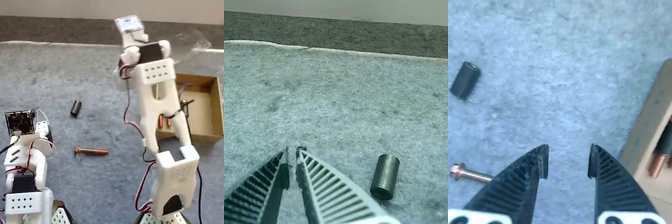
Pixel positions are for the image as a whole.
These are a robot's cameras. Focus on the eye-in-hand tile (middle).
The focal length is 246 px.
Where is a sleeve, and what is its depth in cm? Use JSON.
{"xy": [385, 176], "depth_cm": 19.8}
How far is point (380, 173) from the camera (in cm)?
20.1
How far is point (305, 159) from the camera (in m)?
0.13
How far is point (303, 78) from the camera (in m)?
0.31
